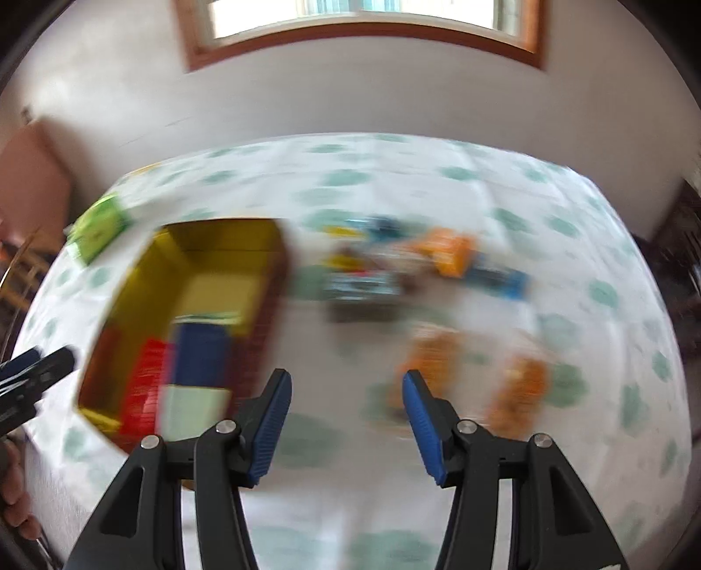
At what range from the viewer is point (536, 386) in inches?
6.38

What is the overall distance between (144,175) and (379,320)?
0.692 m

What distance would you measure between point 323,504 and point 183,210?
0.427 meters

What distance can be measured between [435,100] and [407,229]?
960 mm

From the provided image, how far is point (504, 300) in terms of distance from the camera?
23.1cm

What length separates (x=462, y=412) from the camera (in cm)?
18.0

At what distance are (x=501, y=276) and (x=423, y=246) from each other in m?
0.086

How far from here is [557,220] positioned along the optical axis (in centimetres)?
29.8

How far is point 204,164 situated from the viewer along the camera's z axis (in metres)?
0.446

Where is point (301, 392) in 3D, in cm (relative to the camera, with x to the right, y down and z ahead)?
(-3.4, 6.9, 19.9)

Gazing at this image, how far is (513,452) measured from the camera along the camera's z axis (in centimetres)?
6.1

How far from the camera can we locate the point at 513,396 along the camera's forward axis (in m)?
0.164

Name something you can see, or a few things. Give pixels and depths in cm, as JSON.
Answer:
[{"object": "tin", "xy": [220, 233], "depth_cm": 26.2}, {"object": "blue packet", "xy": [200, 354], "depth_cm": 19.5}]

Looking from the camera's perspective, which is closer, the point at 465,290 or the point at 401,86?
the point at 465,290

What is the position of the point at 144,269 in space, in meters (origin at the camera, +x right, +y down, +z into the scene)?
(-0.226, -0.038, 0.241)

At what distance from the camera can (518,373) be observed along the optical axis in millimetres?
174

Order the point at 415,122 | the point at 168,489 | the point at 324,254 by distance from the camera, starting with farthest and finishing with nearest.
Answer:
the point at 415,122 → the point at 324,254 → the point at 168,489

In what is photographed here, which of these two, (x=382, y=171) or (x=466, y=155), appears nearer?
(x=382, y=171)
